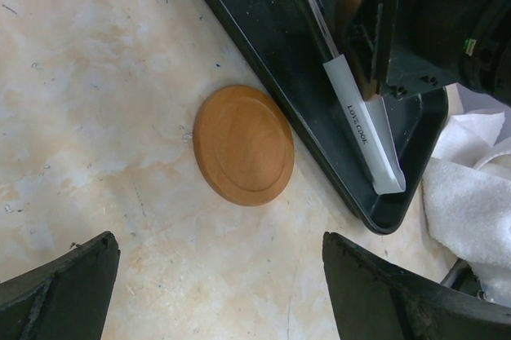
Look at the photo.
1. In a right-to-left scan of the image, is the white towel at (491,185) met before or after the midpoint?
before
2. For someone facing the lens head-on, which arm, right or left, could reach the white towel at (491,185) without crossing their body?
left
